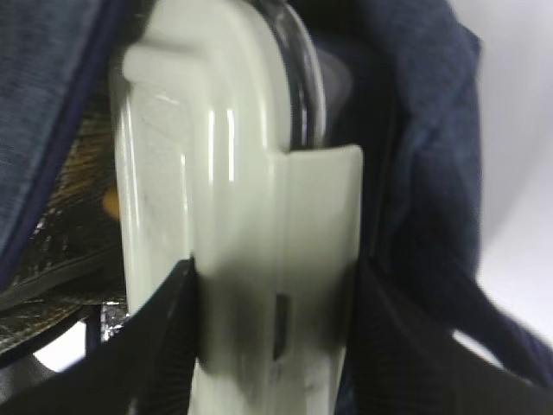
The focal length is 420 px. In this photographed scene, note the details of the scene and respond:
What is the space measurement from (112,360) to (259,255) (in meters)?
0.032

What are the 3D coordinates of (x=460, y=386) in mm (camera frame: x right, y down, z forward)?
(27, 28, 63)

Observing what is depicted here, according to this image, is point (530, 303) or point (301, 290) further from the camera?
point (530, 303)

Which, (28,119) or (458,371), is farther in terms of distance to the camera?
(28,119)

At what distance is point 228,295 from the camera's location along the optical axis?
95 millimetres

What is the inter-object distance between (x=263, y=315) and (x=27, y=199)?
0.089 m

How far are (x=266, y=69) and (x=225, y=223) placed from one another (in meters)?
0.033

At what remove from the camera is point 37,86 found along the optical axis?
0.119 meters

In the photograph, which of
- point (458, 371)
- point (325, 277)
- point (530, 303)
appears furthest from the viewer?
point (530, 303)

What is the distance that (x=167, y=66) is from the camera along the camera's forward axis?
0.313 feet

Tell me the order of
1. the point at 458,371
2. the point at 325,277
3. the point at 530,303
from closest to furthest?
the point at 458,371
the point at 325,277
the point at 530,303

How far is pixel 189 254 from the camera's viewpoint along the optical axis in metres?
0.107

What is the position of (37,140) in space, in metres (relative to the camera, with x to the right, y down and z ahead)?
(-0.070, -0.015, 0.125)

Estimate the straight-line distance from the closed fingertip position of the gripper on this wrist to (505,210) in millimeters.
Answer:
157

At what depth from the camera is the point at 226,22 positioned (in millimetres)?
82

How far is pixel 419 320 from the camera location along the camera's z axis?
0.084m

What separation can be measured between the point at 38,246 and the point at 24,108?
0.303 feet

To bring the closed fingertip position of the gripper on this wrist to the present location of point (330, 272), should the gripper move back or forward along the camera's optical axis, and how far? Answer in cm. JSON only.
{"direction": "back", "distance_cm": 2.8}

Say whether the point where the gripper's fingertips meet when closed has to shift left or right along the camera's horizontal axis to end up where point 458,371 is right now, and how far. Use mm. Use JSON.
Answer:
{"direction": "right", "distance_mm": 29}

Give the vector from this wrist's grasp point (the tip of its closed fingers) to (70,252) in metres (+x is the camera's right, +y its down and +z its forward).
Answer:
(-0.099, 0.004, 0.086)

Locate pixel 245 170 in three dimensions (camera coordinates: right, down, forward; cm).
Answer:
(-0.6, -0.4, 8.3)

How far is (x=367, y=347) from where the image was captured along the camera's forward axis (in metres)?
0.089

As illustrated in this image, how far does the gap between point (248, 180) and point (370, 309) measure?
0.127ft

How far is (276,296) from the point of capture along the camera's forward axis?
0.088m

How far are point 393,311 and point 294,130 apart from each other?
4.2 centimetres

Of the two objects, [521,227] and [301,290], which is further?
[521,227]

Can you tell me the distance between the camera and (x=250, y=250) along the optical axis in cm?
8.7
